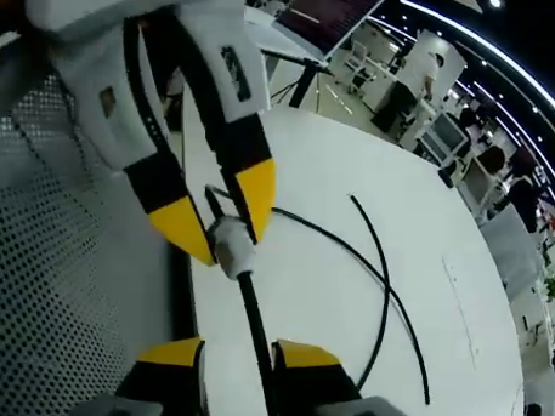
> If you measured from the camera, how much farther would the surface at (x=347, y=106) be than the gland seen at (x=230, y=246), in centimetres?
My estimate is 365.6 centimeters.
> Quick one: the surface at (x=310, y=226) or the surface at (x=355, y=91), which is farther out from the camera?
The surface at (x=355, y=91) lies farther out.
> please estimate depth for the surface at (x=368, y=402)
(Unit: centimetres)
Roughly 5.2 centimeters from the viewpoint.
